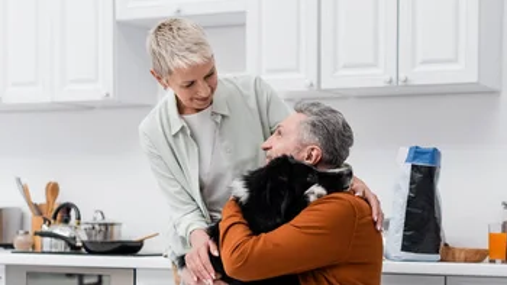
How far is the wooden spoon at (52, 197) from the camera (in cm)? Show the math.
Opposite edges: (52, 181), (50, 218)
True span across the line of sight ≈ 16.3 cm
Apparent span = sqrt((52 - 50)^2 + (218 - 181)^2) = 37 px
Focal length ≈ 1090 px
Depth = focal length * true span / apparent span = 1090 * 16.3 / 37 = 480.2 cm
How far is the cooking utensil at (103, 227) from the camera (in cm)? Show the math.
Opposite edges: (80, 227), (121, 227)
True span across the line of sight ≈ 16.4 cm
Apparent span = 121 - 80 = 41 px
Depth = focal length * true span / apparent span = 1090 * 16.4 / 41 = 436.0 cm
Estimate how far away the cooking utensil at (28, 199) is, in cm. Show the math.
Opposite edges: (17, 177), (42, 218)
True span across the line of sight ≈ 20.8 cm
Apparent span = sqrt((42 - 17)^2 + (218 - 177)^2) = 48 px
Depth = focal length * true span / apparent span = 1090 * 20.8 / 48 = 472.3 cm
